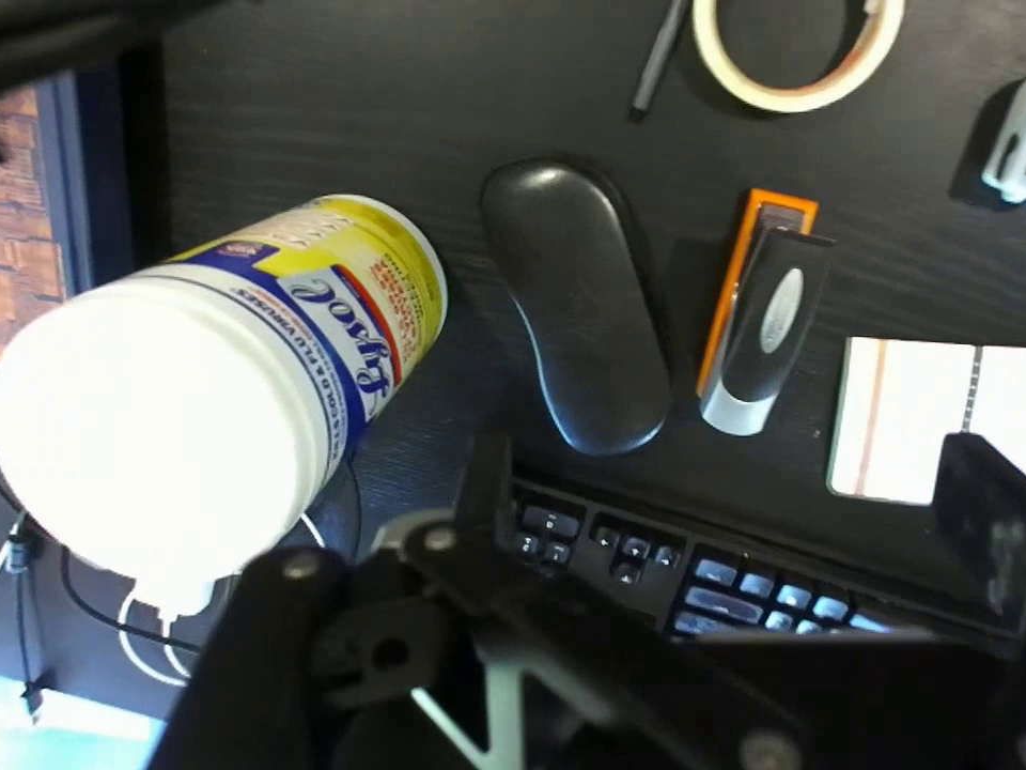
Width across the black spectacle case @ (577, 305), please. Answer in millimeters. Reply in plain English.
A gripper closing on the black spectacle case @ (577, 305) needs an opening of about 66 millimeters.
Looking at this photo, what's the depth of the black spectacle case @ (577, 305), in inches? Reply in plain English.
In this image, the depth of the black spectacle case @ (577, 305) is roughly 15.8 inches.
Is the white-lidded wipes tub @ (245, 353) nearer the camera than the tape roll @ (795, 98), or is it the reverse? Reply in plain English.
Comparing the white-lidded wipes tub @ (245, 353) and the tape roll @ (795, 98), the smaller distance from the camera belongs to the white-lidded wipes tub.
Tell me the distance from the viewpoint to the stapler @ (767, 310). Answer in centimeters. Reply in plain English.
The stapler @ (767, 310) has a depth from the camera of 35.7 centimeters.
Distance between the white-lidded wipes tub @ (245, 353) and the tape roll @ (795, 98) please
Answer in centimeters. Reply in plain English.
As the crow flies, the white-lidded wipes tub @ (245, 353) to the tape roll @ (795, 98) is 27.5 centimeters.
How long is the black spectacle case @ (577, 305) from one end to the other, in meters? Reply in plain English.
In real life, the black spectacle case @ (577, 305) is about 0.160 meters long.
